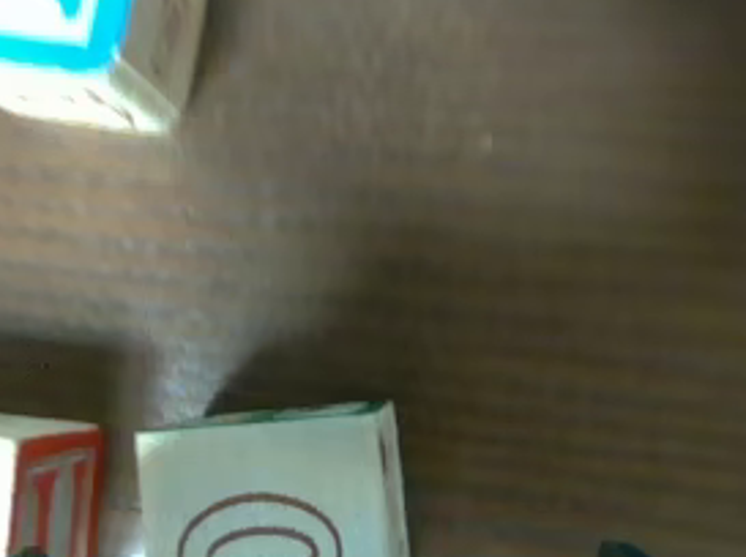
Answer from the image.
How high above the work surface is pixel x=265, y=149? 0.0 cm.
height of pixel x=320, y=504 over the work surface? 3.0 cm.
